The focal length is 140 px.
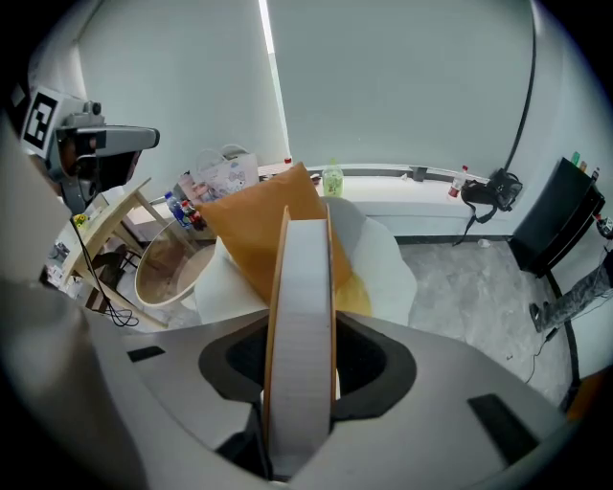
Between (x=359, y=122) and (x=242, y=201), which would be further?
(x=359, y=122)

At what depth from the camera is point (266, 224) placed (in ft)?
1.269

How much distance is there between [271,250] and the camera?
0.395 metres

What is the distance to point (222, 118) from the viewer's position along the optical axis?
0.611 meters

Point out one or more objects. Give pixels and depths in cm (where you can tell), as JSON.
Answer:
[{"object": "cushion", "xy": [255, 225], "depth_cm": 37.3}, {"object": "book", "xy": [301, 307]}]

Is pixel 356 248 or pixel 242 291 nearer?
pixel 242 291

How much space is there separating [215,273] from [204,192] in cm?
62.8

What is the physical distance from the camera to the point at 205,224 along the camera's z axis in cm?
60.2

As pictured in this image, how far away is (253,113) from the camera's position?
61.7 centimetres

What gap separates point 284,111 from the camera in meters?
0.564

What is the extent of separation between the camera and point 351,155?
72.5 centimetres

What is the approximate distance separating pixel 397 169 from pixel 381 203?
35.4 cm

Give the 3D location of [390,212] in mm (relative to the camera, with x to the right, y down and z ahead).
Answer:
(452, -156, 742)

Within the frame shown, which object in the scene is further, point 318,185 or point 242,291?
point 318,185

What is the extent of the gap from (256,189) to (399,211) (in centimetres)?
74.0

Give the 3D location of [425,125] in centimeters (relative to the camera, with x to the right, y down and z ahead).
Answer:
(62.4, -61.7, 52.6)

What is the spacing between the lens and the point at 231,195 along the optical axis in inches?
14.84

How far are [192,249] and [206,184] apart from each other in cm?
44.4
